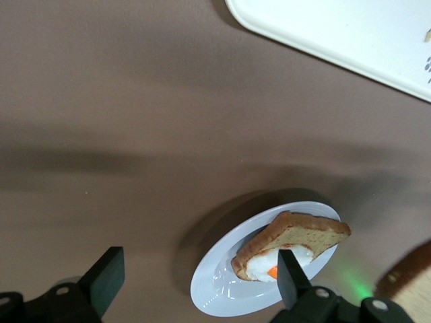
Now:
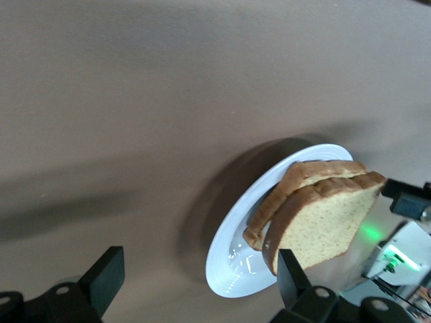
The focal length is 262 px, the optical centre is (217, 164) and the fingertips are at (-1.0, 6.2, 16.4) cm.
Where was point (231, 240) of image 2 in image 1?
[219, 262]
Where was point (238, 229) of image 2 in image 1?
[227, 254]
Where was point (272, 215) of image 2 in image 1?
[258, 251]
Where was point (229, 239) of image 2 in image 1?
[218, 260]
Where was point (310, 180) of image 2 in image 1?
[294, 229]
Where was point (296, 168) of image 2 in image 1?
[284, 217]
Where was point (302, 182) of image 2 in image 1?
[286, 229]
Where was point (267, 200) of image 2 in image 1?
[257, 237]
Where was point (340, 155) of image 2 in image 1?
[329, 214]
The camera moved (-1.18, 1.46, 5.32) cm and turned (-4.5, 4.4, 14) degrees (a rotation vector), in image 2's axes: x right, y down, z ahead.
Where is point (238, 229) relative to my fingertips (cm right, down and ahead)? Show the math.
Match in image 1: (227, 254)
Lens distortion: small
Without the rotation = (227, 254) rotated by (4.5, -4.4, -14) degrees = (226, 229)
Disparity in x = 226 − 238 = -12 px
Pixels from centre = 226 − 217 = 9 px
Depth = (focal length × move right − pixels from centre × move ahead) ÷ disparity = (262 × (-1.18) − 9 × 5.32) ÷ (-12) = (-309.16 − 47.88) ÷ (-12) = -357.04 ÷ (-12) = 29.8 cm
Right of the camera = (x − centre x) × depth ÷ focal length = (238 − 217) × 29.8 ÷ 262 = 2.4 cm
Down from the camera = (y − centre y) × depth ÷ focal length = (229 − 164) × 29.8 ÷ 262 = 7.4 cm
Offset = (right, down, depth) − fingertips = (2.4, 7.4, 29.8) − (-1.0, 6.2, 16.4) = (3.4, 1.2, 13.4) cm
Between the fingers? no
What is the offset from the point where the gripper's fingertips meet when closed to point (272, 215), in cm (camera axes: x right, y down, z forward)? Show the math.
Match in image 1: (258, 251)
Lens distortion: small
Without the rotation = (258, 251) rotated by (4.5, -4.4, -14) degrees = (254, 218)
Disparity in x = 254 − 272 = -18 px
Pixels from centre = 254 − 217 = 37 px
Depth = (focal length × move right − pixels from centre × move ahead) ÷ disparity = (262 × (-1.18) − 37 × 5.32) ÷ (-18) = (-309.16 − 196.84) ÷ (-18) = -506 ÷ (-18) = 28.1 cm
Right of the camera = (x − centre x) × depth ÷ focal length = (272 − 217) × 28.1 ÷ 262 = 5.9 cm
Down from the camera = (y − centre y) × depth ÷ focal length = (215 − 164) × 28.1 ÷ 262 = 5.5 cm
Offset = (right, down, depth) − fingertips = (5.9, 5.5, 28.1) − (-1.0, 6.2, 16.4) = (6.9, -0.7, 11.7) cm
Between the fingers? no
